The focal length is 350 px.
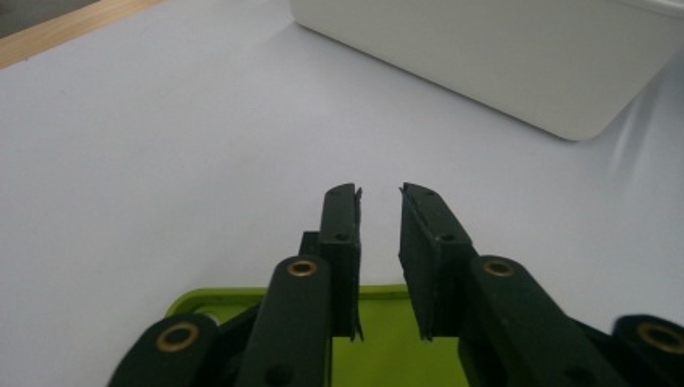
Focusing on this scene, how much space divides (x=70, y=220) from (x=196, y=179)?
0.229 feet

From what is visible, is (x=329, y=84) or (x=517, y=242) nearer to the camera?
(x=517, y=242)

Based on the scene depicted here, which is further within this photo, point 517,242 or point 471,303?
point 517,242

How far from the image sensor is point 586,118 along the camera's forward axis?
214 mm

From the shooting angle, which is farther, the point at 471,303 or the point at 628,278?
the point at 628,278

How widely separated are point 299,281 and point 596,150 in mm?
244

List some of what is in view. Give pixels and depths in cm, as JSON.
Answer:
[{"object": "lid", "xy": [387, 339], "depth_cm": 15.7}]

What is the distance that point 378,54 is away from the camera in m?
0.275

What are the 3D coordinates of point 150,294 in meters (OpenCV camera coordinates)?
(-0.094, 0.049, 0.170)

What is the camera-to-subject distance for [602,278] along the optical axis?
0.584ft

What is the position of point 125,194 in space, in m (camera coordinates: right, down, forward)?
(-0.128, 0.000, 0.205)

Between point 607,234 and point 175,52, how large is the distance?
0.333m

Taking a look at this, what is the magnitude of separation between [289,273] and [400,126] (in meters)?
0.188

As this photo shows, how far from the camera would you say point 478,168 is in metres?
0.220

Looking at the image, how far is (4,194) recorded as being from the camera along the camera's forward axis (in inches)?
8.01

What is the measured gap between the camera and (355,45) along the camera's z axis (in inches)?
11.24

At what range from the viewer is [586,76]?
196 mm

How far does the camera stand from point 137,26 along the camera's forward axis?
313 millimetres
